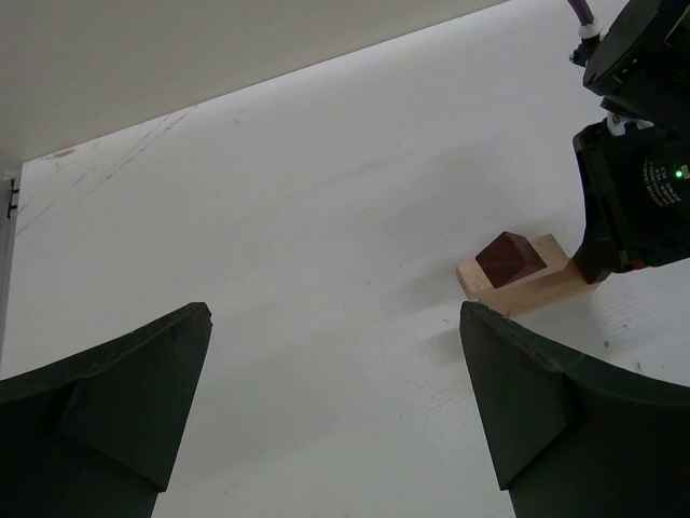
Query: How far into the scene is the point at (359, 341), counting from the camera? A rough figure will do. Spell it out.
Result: Thirty-eight centimetres.
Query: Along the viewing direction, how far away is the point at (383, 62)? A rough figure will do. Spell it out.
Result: Fifty-seven centimetres.
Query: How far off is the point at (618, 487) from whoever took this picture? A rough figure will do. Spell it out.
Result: Seven centimetres.
